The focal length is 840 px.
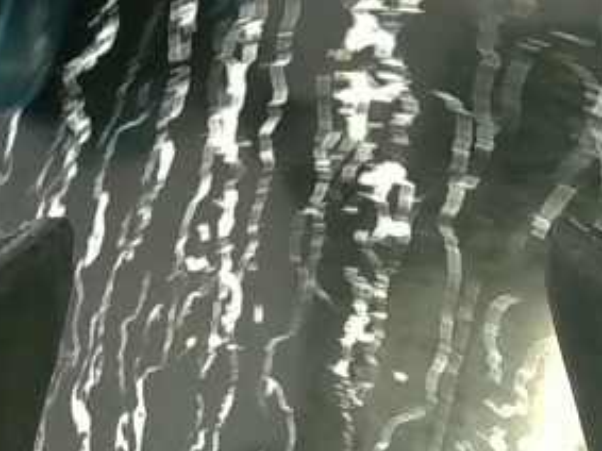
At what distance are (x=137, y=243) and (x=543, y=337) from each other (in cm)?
29.5

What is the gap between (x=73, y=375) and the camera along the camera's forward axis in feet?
1.993

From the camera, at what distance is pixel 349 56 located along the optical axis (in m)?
0.468

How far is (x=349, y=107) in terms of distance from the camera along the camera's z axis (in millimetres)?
465

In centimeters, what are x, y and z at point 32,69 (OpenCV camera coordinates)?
(-20.5, -12.0, 63.1)

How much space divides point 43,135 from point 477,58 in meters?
0.385

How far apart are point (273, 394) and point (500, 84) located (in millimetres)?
216

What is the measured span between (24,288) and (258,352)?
37.4 cm

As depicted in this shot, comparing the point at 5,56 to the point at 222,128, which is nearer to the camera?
the point at 222,128

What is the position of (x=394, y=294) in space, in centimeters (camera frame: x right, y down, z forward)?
(4.8, 3.5, 43.8)

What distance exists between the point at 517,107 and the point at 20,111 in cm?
44.5

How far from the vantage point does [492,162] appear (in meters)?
0.407

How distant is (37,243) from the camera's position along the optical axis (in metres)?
0.134

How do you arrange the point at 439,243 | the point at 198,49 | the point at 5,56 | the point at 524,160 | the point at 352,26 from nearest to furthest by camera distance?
the point at 524,160
the point at 439,243
the point at 352,26
the point at 198,49
the point at 5,56

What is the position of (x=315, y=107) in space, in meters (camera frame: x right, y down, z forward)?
(0.009, -0.069, 0.482)

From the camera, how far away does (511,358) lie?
39.4cm

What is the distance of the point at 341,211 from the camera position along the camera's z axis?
0.464 m

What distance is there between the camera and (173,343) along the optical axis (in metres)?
0.542

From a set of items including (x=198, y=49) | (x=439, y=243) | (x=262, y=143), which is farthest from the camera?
(x=198, y=49)

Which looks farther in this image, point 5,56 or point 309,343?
point 5,56

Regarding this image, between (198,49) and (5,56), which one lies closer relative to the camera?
(198,49)

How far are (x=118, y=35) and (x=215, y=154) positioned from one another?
0.490ft

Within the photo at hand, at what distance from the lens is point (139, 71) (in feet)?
1.939
